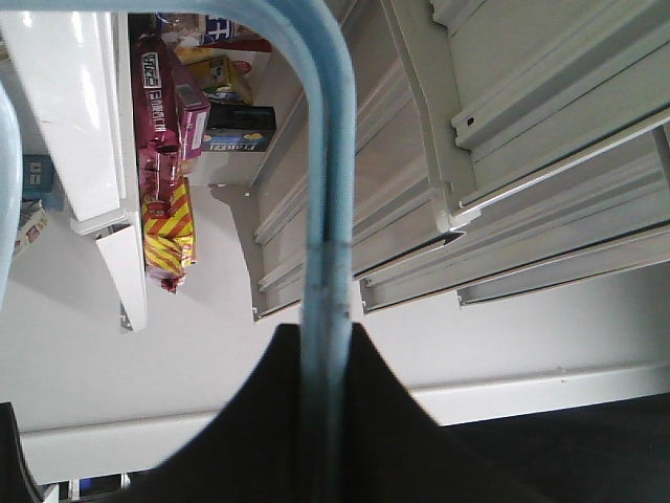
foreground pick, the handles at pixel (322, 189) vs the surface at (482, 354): The handles at pixel (322, 189).
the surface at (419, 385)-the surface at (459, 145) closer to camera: The surface at (459, 145).
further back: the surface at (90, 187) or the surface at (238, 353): The surface at (238, 353).
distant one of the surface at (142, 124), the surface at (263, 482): The surface at (142, 124).
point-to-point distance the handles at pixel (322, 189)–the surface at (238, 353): 132.5 cm.
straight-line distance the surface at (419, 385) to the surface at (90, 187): 132.9 cm.
